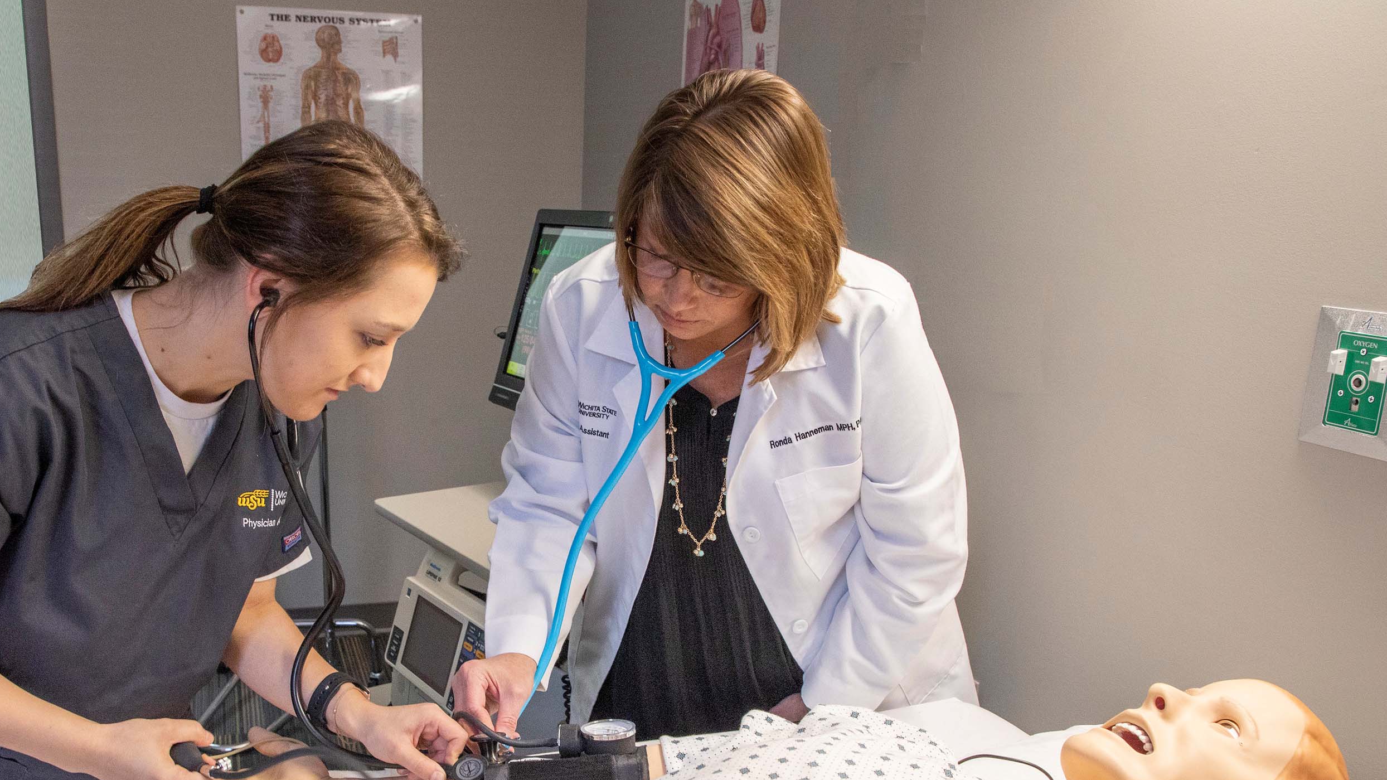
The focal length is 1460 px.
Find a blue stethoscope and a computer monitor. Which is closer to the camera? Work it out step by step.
Blue stethoscope: at (631, 447), depth ~ 134.1 cm
Computer monitor: at (534, 284), depth ~ 210.4 cm
Depths: 134.1 < 210.4
Closer to the camera: blue stethoscope
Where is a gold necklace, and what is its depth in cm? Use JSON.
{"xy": [678, 491], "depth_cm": 142.2}
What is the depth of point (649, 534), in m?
1.437
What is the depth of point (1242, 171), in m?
1.197
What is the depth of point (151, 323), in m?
1.179
